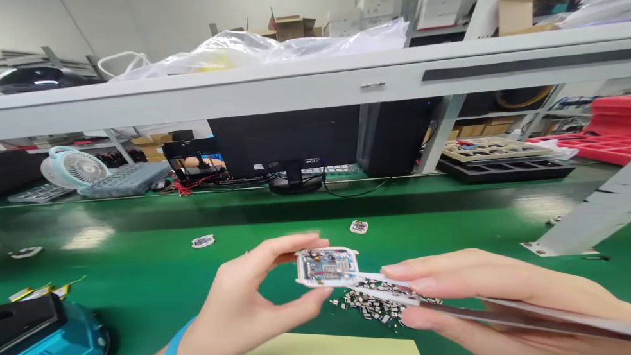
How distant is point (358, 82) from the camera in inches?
9.03

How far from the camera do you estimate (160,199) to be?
0.742 m

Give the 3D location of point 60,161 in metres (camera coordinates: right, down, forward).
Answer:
(-0.962, -0.083, 0.629)

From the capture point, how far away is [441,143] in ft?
2.336

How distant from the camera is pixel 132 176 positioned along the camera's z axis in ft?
2.525

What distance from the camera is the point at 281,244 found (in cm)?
12.9

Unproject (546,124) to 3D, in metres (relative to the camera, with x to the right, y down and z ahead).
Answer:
(2.607, -0.764, 2.824)

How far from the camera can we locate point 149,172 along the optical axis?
2.627 feet

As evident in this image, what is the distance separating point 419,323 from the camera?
89mm

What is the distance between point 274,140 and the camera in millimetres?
645

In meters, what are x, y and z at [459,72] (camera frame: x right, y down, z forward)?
(0.140, -0.136, 0.241)

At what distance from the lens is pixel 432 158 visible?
0.751 meters
